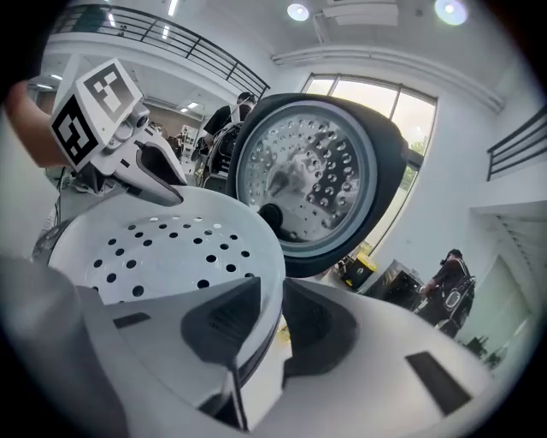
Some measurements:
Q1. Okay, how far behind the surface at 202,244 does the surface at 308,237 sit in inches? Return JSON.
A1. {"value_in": 1.3}

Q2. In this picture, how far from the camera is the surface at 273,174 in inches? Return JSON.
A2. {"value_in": 8.2}

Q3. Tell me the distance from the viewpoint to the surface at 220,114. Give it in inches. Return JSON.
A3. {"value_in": 32.7}

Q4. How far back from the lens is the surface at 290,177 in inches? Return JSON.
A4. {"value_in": 7.5}

